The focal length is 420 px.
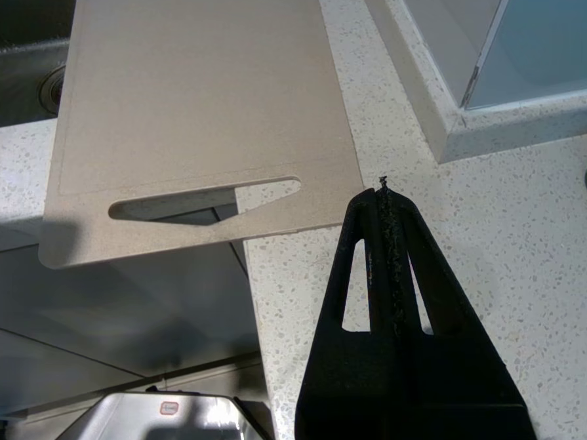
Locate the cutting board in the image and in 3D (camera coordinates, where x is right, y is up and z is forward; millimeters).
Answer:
(195, 92), at (-91, 119, 408)

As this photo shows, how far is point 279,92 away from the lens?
40.2 centimetres

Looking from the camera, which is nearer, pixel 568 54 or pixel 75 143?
pixel 568 54

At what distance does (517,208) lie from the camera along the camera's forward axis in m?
0.333

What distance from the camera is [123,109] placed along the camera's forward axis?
0.404m

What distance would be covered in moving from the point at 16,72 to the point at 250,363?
0.831 m

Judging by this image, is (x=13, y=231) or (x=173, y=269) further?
(x=173, y=269)

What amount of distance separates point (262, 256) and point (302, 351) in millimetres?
78

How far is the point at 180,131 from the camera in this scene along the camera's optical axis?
15.27 inches

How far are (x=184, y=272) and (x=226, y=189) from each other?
220 millimetres

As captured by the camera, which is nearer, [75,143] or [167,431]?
[75,143]

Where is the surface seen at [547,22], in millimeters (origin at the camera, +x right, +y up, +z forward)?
(166, 129, 258)

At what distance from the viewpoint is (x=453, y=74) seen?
0.318 meters

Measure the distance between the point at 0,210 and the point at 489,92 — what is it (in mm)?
398

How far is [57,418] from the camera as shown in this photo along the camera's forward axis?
1.146m

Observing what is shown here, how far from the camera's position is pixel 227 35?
17.36 inches

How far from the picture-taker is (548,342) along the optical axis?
11.07 inches

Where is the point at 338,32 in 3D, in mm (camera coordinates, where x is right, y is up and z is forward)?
(47, 195, 438)
